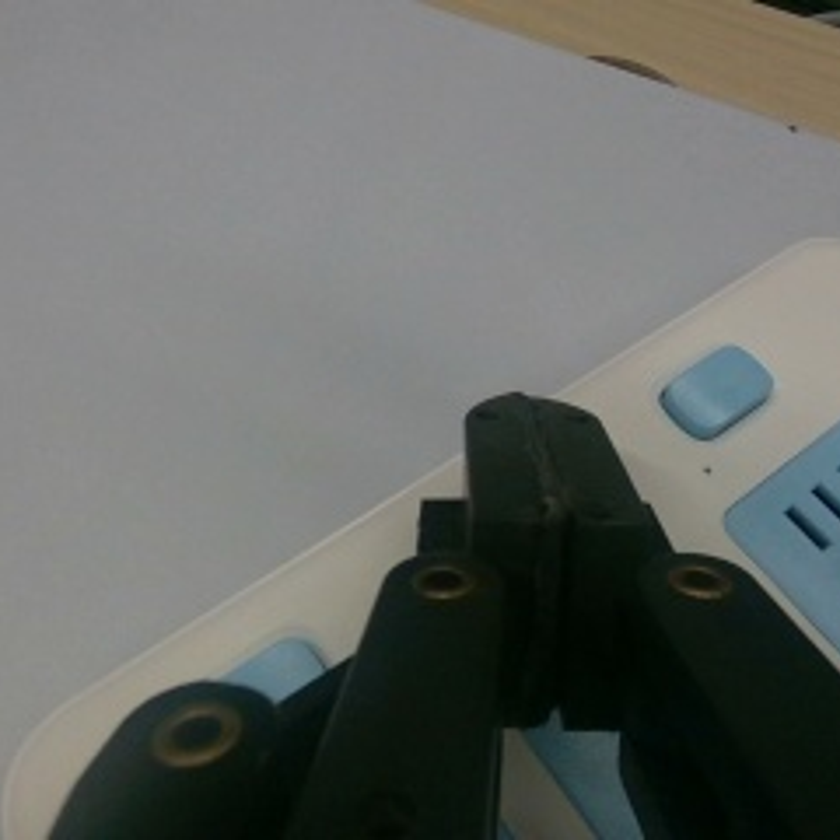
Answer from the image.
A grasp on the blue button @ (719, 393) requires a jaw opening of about 0.4 in.
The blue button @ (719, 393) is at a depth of 4.8 in.
